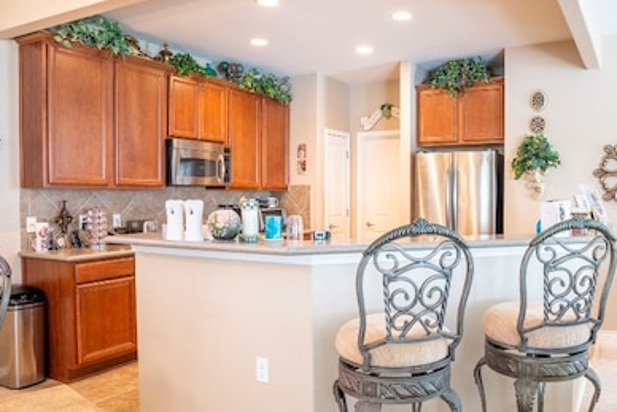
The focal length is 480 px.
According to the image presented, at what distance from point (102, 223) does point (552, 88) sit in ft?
13.8

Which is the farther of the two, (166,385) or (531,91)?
(531,91)

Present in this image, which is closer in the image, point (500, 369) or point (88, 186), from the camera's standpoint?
point (500, 369)

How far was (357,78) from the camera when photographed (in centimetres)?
582

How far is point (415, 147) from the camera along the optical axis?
5.10 m

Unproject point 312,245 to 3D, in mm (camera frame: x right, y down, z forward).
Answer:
(31, 178, 2164)

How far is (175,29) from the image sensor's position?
13.9ft

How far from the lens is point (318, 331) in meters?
2.17

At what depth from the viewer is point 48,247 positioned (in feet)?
13.1

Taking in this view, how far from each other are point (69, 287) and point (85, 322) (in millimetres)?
278

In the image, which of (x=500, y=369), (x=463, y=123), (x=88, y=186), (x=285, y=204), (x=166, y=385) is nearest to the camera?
(x=500, y=369)

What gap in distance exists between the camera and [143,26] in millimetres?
4197

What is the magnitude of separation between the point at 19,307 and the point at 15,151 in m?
1.16

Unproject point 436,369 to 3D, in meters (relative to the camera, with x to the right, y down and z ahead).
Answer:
(0.49, 0.62, 1.75)

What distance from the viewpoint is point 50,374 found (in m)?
3.78

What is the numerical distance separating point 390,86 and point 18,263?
4179mm

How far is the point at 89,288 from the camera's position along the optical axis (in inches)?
146

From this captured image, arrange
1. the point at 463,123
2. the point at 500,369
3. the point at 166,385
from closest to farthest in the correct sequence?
1. the point at 500,369
2. the point at 166,385
3. the point at 463,123

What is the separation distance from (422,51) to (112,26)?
8.82 feet

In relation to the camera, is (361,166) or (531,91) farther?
(361,166)

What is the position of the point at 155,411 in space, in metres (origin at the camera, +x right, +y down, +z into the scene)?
(-0.82, 1.13, 2.78)

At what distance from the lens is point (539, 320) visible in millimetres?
1850

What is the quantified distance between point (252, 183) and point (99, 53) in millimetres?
1990
